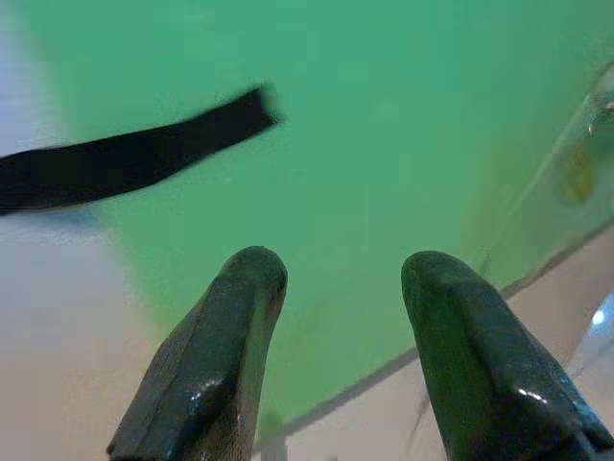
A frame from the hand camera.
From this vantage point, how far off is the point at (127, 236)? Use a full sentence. The depth of the point at (127, 236) is 0.156 meters.
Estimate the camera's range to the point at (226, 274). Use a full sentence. The distance from the camera to the point at (226, 274) is 0.080 meters.
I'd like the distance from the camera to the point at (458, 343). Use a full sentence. The point at (458, 343) is at a depth of 0.069 meters.
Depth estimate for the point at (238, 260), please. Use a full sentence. The estimated depth of the point at (238, 260) from the camera is 0.087 meters.
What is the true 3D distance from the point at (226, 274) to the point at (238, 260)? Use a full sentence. The distance from the point at (226, 274) to the point at (238, 260) is 0.007 meters.
